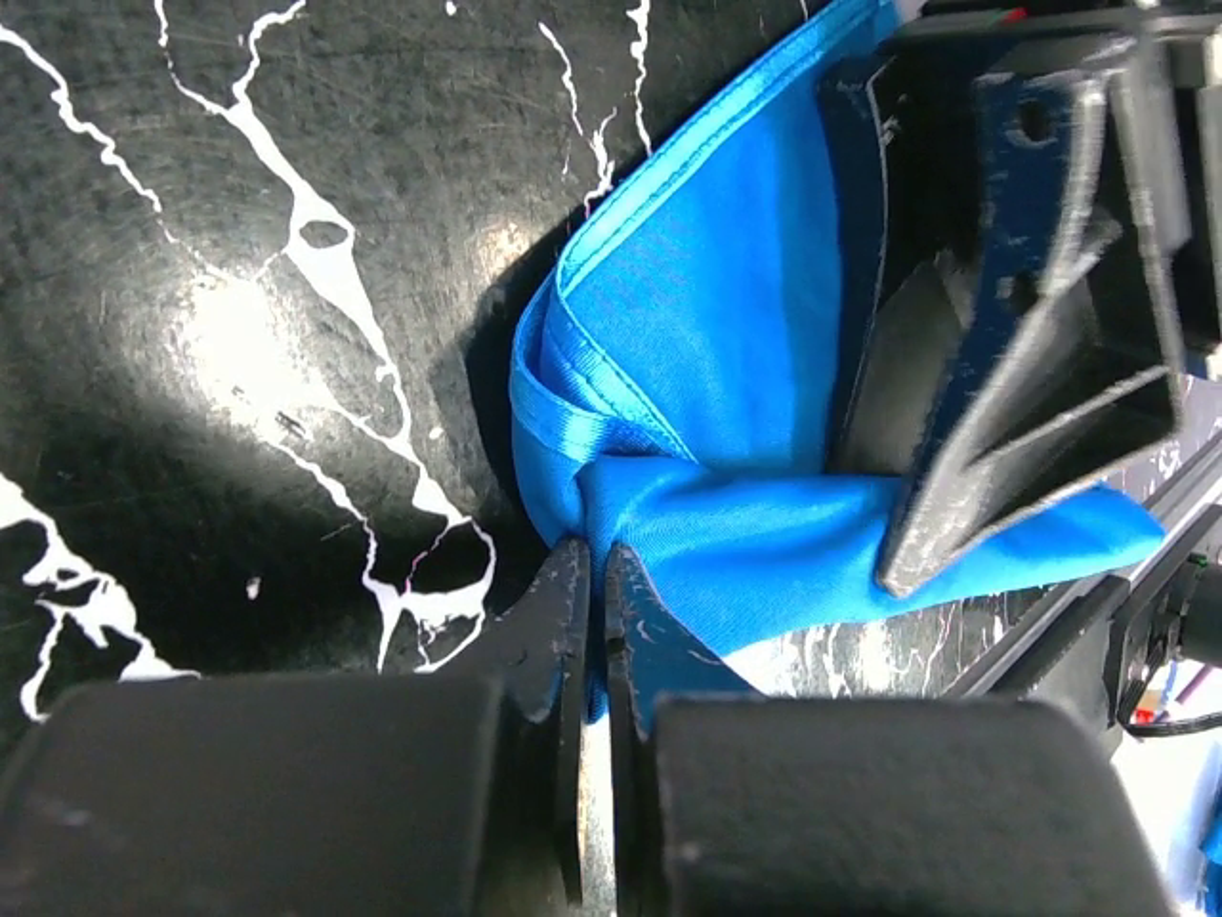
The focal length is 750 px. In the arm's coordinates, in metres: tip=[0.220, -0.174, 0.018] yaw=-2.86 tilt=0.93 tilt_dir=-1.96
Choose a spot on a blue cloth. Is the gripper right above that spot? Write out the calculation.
Blue cloth: pixel (673, 377)
Going straight down, the gripper lands at: (574, 550)
Offset right in the picture ≈ 0.024 m
Offset up in the picture ≈ 0.036 m
Picture right, in the arm's axes = (cos(yaw), sin(yaw)) = (cos(-2.86), sin(-2.86)) = (-0.961, -0.278)
Picture up, in the arm's axes = (-sin(yaw), cos(yaw)) = (0.278, -0.961)
Move = offset right × picture right + offset up × picture up = 0.024 × (-0.961, -0.278) + 0.036 × (0.278, -0.961) = (-0.013, -0.041) m
Goal = tip + move = (0.220, -0.174) + (-0.013, -0.041) = (0.207, -0.215) m
Length of the move = √((-0.013)² + (-0.041)²) = 0.043 m
Lined up (within 0.02 m)? 0.043 ≥ 0.02, so no
